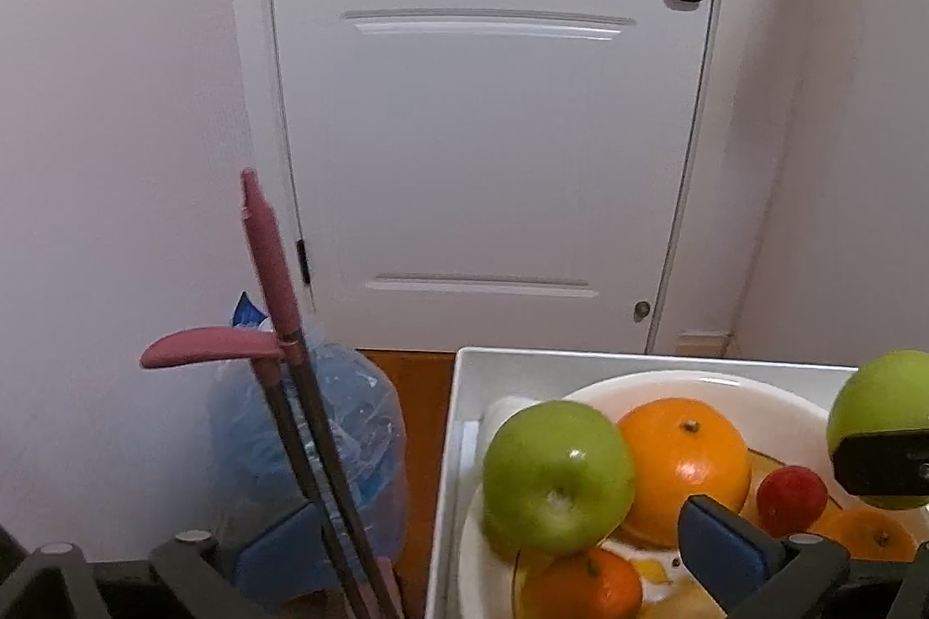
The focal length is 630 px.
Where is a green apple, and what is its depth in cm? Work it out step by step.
Pixel: (556, 465)
Edges: (558, 401), (558, 555)
Apparent span = 555 - 401 = 154 px
Physical span ≈ 5.0 cm
Depth = focal length * physical span / apparent span = 630 * 5.0 / 154 = 20.5 cm
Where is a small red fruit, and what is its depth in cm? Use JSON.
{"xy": [790, 500], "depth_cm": 22.6}
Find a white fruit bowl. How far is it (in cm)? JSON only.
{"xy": [785, 427], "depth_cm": 27.1}
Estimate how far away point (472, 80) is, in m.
1.025
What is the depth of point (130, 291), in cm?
75.7
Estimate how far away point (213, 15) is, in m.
0.846
